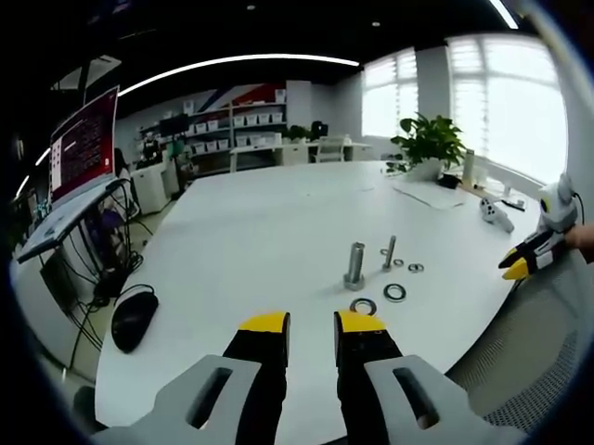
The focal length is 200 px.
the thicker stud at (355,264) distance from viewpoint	25.3 centimetres.
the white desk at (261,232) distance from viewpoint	42.5 centimetres.
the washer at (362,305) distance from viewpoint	23.9 centimetres.
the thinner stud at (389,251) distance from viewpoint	28.5 centimetres.
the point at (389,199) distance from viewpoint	59.7 centimetres.
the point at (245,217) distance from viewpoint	49.6 centimetres.
